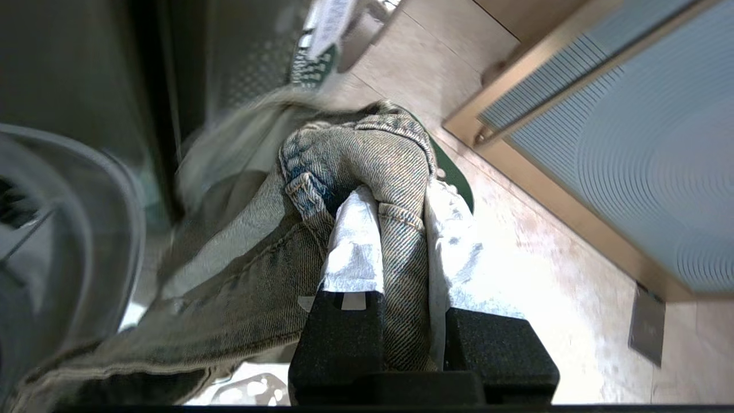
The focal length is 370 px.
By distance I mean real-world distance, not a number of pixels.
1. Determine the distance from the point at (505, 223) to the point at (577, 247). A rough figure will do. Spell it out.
three hundred ten millimetres
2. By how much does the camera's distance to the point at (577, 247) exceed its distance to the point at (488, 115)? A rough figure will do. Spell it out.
two hundred twenty-five millimetres
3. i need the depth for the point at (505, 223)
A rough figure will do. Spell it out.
one thousand one hundred nine millimetres
